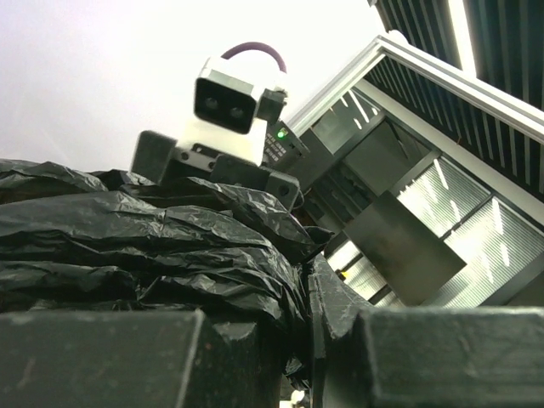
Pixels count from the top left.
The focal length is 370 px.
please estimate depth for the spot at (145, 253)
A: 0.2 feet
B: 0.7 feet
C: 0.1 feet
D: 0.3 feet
D: 0.3 feet
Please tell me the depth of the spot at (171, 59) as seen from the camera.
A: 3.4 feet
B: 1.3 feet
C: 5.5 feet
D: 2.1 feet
D: 2.1 feet
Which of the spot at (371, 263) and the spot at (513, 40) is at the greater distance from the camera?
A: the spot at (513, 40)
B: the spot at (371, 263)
B: the spot at (371, 263)
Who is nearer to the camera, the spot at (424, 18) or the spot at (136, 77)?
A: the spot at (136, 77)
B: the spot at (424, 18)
A: the spot at (136, 77)
